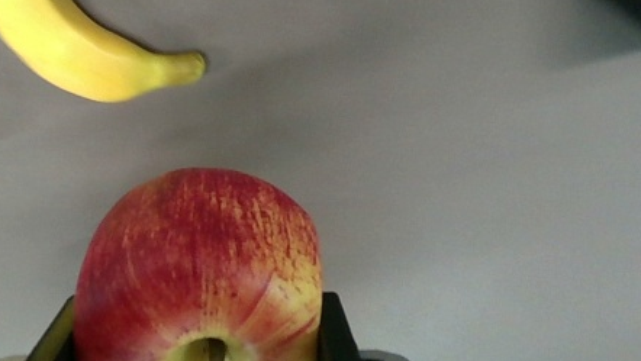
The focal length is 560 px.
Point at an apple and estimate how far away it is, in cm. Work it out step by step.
Location: (197, 300)
Opposite edges: (74, 308), (319, 308)
Size in the image = 319 - 74 = 245 px
Real size ≈ 6.0 cm
Distance from the camera = focal length × real size / size in the image = 560 × 6.0 / 245 = 13.7 cm
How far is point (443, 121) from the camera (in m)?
0.348
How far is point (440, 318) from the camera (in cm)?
42.5
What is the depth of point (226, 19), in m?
0.315
